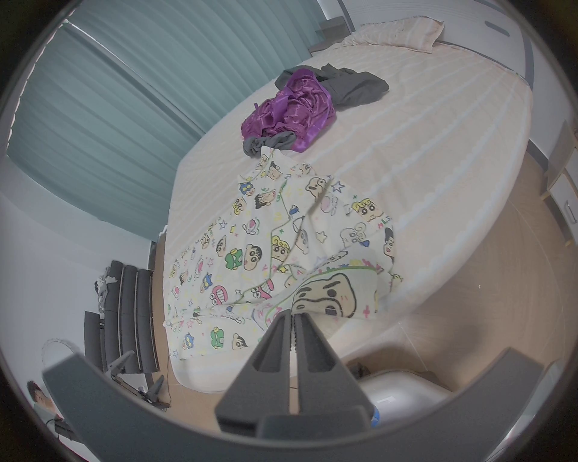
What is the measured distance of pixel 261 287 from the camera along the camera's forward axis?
0.843 feet

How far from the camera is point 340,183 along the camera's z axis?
27.3 centimetres

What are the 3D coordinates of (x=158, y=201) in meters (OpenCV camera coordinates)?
(-1.556, -0.349, 1.507)

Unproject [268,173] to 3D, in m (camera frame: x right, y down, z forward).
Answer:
(-0.048, -0.139, 0.359)

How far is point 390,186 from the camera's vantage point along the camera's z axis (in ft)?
0.74

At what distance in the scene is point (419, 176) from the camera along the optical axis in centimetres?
20.6

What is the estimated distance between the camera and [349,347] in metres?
0.18

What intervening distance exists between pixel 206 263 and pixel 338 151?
0.42 metres

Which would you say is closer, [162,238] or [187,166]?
[187,166]

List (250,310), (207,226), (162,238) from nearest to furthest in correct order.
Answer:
1. (250,310)
2. (207,226)
3. (162,238)

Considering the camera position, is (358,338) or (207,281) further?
(207,281)

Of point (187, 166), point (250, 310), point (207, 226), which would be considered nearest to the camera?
point (250, 310)

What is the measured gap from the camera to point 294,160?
13.93 inches

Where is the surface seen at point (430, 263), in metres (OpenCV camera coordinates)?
(0.193, 0.043, 0.164)

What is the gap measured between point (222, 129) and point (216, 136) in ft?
0.19

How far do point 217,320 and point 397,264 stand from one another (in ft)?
1.10

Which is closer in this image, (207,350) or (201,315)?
(207,350)

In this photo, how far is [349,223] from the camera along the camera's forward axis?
235 mm

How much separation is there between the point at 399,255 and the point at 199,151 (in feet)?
3.80

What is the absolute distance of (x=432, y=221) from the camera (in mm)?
177

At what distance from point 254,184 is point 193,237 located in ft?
0.91

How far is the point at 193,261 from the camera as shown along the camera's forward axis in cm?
41.4

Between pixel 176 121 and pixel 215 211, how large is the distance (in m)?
1.36
